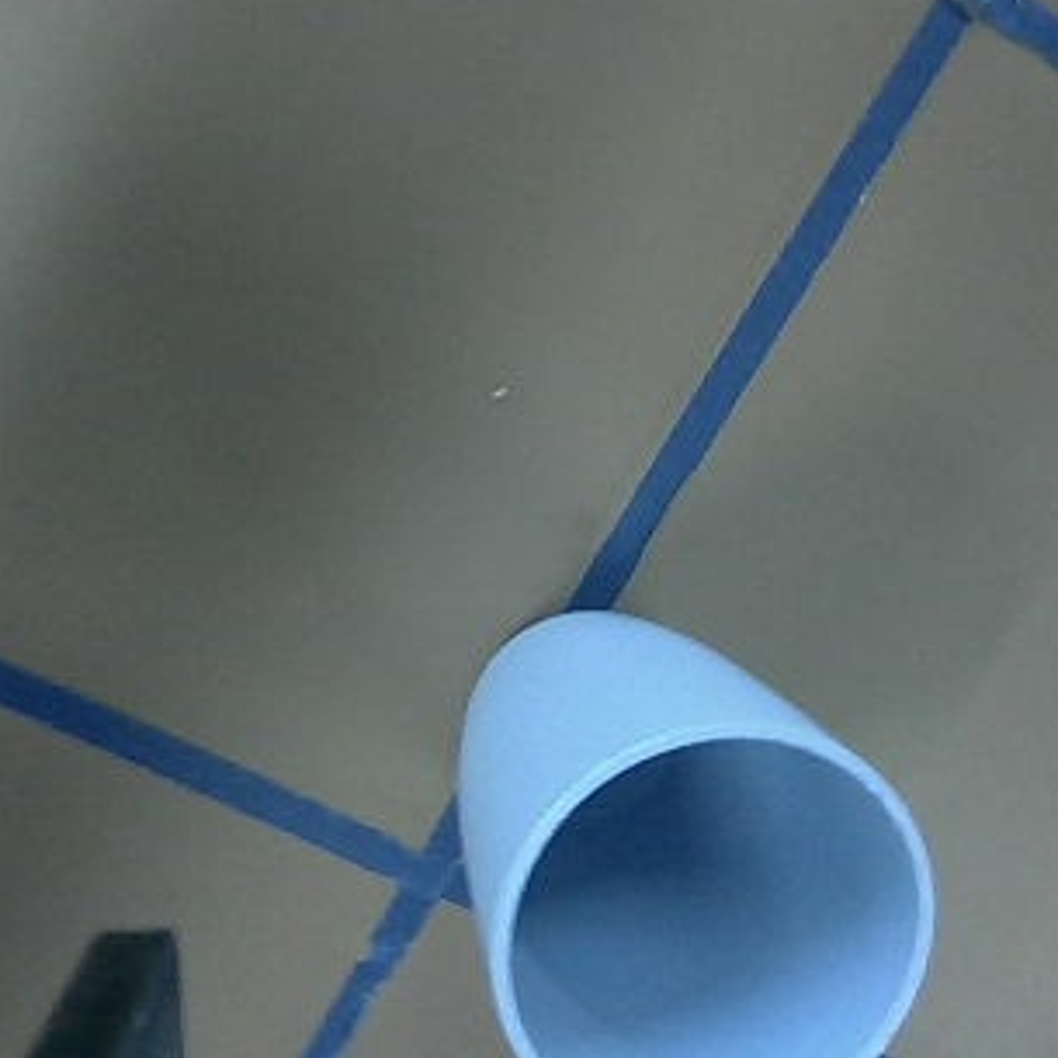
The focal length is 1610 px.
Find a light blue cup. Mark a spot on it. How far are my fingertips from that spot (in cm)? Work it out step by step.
Where the fingertips would meet: pixel (657, 975), depth ≈ 16.0 cm
Light blue cup: pixel (698, 875), depth ≈ 35.6 cm
Ahead = object depth − fingertip depth = 35.6 − 16.0 = 19.6 cm
Right of the fingertips ≈ 2.4 cm
Down from the fingertips ≈ 4.8 cm
Straight-line distance = √(ahead² + right² + down²) = √(19.6² + 2.4² + 4.8²) = 20.3 cm
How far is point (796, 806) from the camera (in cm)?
33.0
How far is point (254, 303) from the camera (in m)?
0.345
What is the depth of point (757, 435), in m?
0.372
